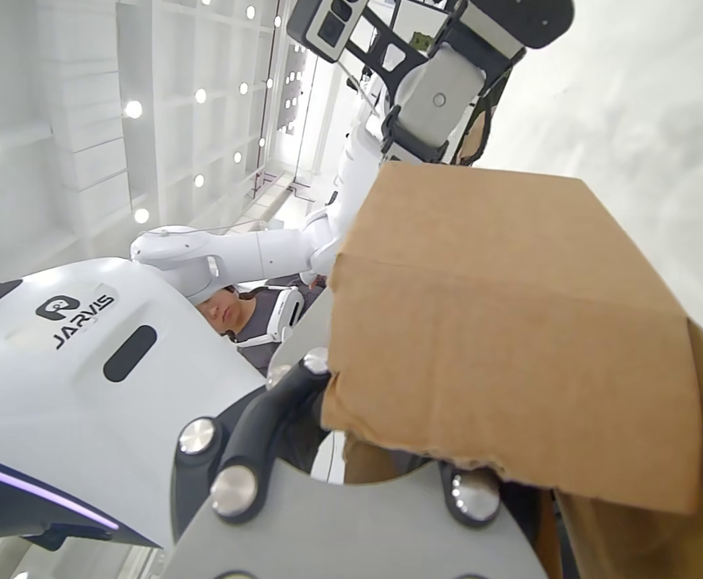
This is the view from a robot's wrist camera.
1. What distance separates the spot at x=433, y=127 from the camera in m?
0.21 m
2. Depth of the spot at x=32, y=233 from the viewer in m?
3.97 m
3. What's the distance to the spot at x=250, y=186 from the camera position in m?
6.78 m
4. is the spot at x=323, y=90 nearer to camera compared to the spot at x=99, y=569
No
